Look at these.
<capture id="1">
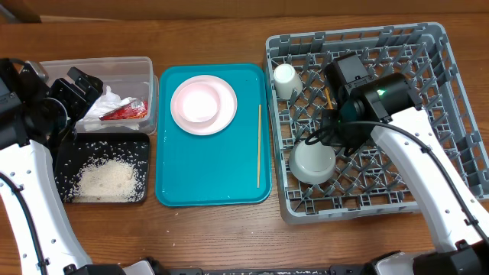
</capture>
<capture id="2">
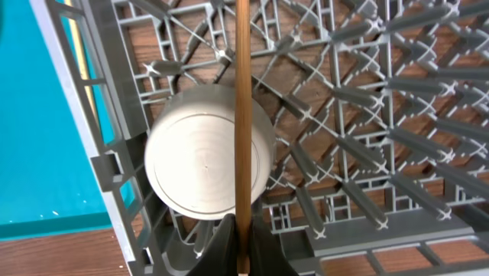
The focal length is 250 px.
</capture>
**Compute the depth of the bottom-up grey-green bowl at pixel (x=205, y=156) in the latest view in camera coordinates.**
190 mm

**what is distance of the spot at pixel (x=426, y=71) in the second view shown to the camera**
253 mm

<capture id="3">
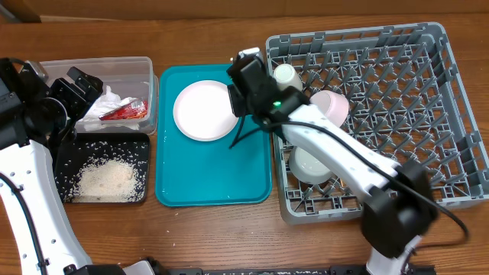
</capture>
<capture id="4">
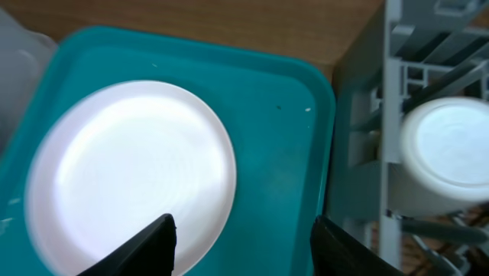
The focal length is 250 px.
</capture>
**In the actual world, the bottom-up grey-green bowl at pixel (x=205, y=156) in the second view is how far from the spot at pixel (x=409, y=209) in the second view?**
259 mm

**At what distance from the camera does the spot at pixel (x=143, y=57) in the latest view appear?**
289 mm

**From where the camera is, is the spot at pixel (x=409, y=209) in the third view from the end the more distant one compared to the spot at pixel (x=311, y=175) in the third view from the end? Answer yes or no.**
Yes

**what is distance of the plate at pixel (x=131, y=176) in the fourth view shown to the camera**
249 mm

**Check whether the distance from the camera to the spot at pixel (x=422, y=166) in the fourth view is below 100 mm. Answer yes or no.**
No

